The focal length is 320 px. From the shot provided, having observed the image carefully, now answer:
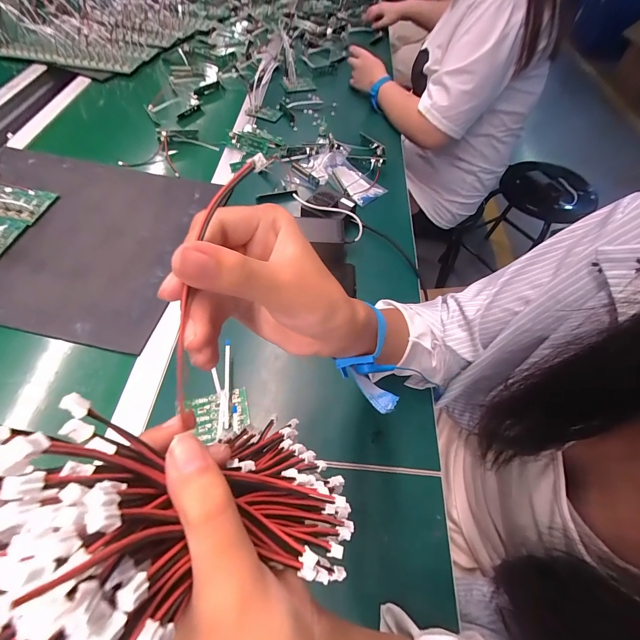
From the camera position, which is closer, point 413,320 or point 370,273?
point 413,320

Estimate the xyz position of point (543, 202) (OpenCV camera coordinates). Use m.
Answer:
(0.724, -0.380, 1.044)

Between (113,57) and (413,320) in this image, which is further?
(113,57)

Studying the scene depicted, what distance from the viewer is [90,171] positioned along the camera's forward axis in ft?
1.943

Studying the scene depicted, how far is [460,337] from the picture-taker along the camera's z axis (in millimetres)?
317

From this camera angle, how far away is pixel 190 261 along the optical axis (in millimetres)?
118

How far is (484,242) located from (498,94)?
36.12 inches

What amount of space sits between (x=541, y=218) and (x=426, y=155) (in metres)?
0.545

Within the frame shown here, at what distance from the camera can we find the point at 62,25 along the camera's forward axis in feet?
2.456

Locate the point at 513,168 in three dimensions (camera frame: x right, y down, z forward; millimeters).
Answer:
(671, -527, 1121)

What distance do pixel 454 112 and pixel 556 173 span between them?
67.0 cm

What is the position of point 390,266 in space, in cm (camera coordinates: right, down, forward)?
(11.7, -9.0, 53.5)

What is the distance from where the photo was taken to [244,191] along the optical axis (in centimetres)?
59.9

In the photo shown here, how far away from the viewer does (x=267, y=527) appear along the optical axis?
0.445 ft

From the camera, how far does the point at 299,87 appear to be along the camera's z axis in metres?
0.814

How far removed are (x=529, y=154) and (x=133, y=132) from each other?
220.1cm

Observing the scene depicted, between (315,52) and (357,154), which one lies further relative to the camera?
(315,52)

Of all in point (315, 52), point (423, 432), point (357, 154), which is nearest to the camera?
point (423, 432)

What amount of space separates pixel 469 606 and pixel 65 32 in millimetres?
1314

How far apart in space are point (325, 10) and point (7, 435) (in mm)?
1400

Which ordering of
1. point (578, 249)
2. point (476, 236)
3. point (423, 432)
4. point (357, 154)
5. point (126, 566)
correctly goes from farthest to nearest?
point (476, 236) → point (357, 154) → point (423, 432) → point (578, 249) → point (126, 566)

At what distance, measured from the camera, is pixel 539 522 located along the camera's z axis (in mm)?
252

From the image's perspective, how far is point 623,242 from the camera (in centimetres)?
21.6
